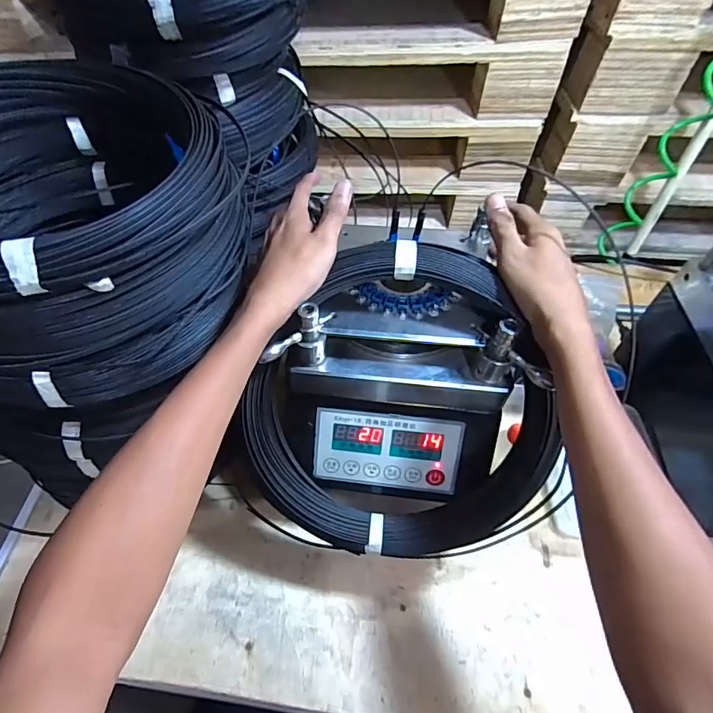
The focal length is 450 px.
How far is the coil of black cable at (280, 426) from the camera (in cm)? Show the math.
Edge pixels: (239, 412), (556, 412)
True span: about 30.9 cm
Apparent span = 556 - 239 = 317 px
Depth = focal length * true span / apparent span = 450 * 30.9 / 317 = 43.9 cm
